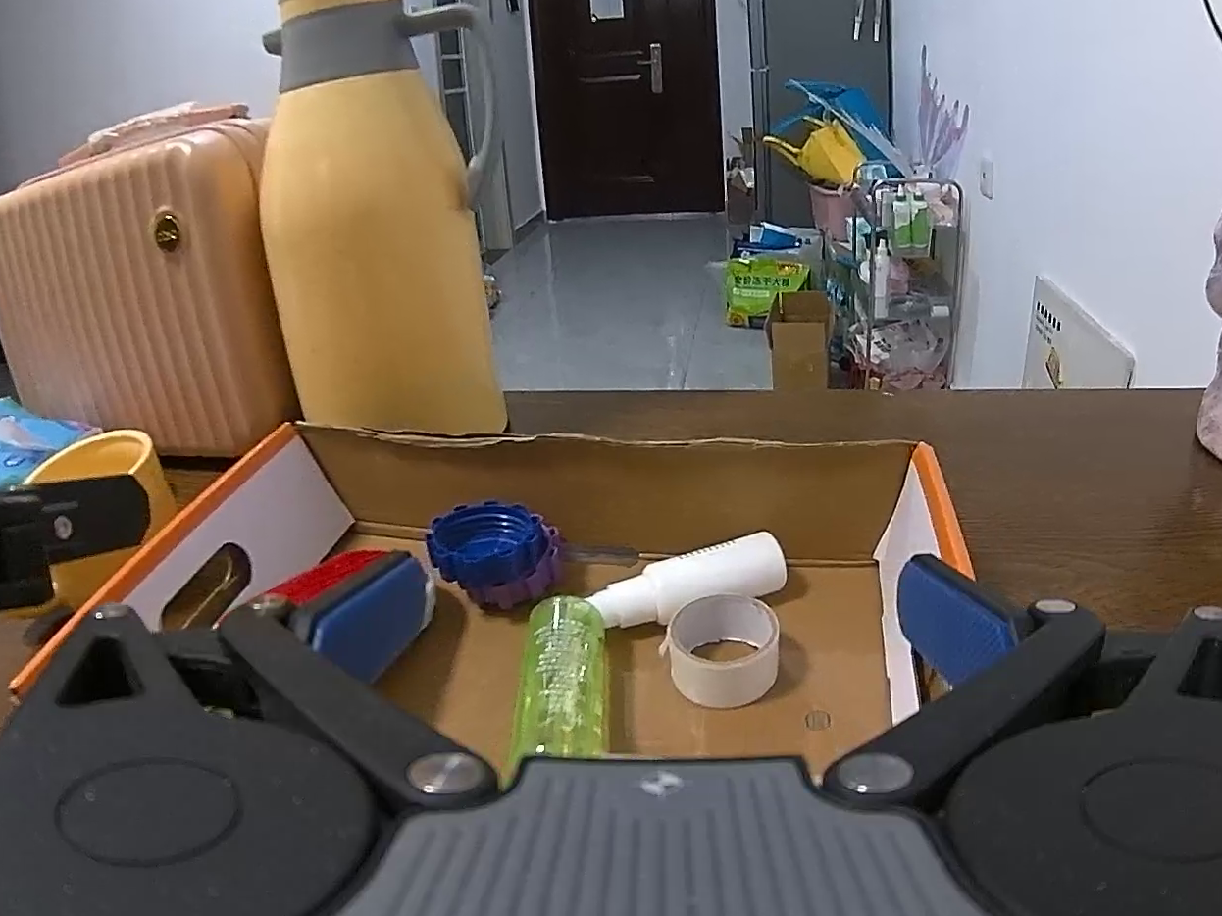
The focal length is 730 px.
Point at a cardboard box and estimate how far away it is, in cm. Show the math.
Pixel: (800, 319)
Edges: (767, 340), (829, 340)
Size in pixels = 829 - 767 = 62 px
True size ≈ 17.6 cm
Depth = focal length · true size / size in pixels = 730 · 17.6 / 62 = 207.2 cm
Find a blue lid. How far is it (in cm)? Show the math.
Pixel: (484, 544)
Edges: (429, 554), (549, 534)
Size in pixels = √((549 - 429)² + (554 - 534)²) = 122 px
True size ≈ 5.6 cm
Depth = focal length · true size / size in pixels = 730 · 5.6 / 122 = 33.5 cm
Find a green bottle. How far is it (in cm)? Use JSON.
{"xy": [561, 699], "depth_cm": 23.8}
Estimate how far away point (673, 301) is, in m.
3.147
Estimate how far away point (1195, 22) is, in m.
0.658
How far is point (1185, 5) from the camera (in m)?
0.670
